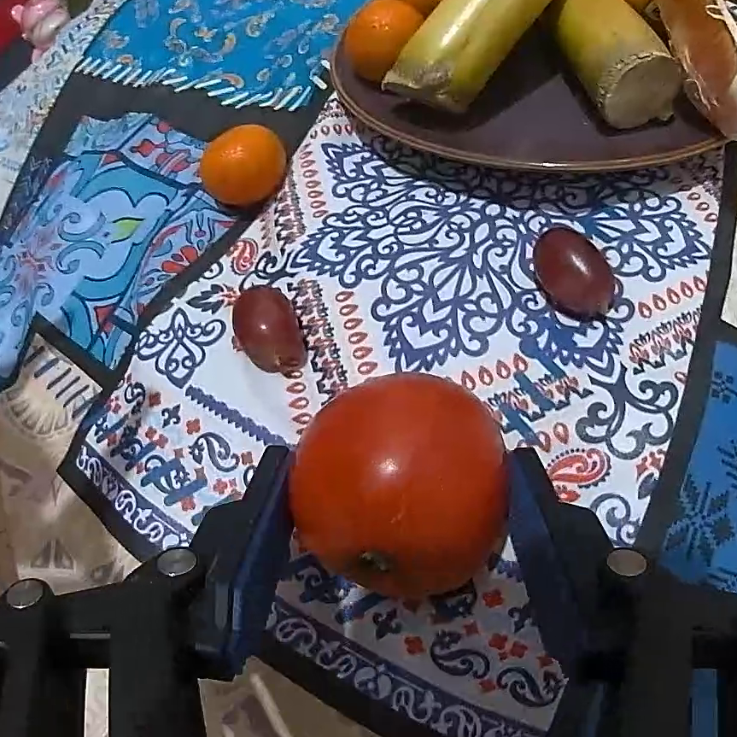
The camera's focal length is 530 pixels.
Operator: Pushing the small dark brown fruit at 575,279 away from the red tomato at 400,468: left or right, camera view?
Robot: right
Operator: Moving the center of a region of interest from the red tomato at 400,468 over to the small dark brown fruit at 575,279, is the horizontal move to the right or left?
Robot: right
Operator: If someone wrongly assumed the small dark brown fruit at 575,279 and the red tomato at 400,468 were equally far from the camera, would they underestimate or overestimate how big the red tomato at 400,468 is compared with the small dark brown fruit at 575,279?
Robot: overestimate
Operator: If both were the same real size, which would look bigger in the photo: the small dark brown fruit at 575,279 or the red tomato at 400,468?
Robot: the red tomato
